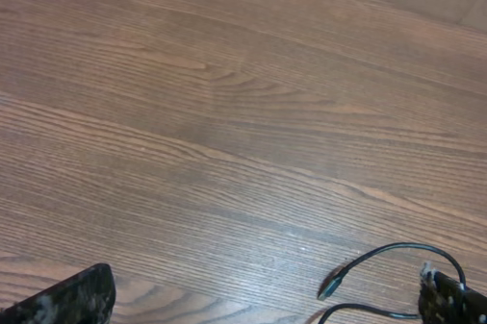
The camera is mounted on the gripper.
How far away along the pointing direction is the metal-tipped plug from the gripper fingertips? Roughly is fine. About 178 millimetres
Does the end effector need a leftward or rightward shift to align with the metal-tipped plug? Right
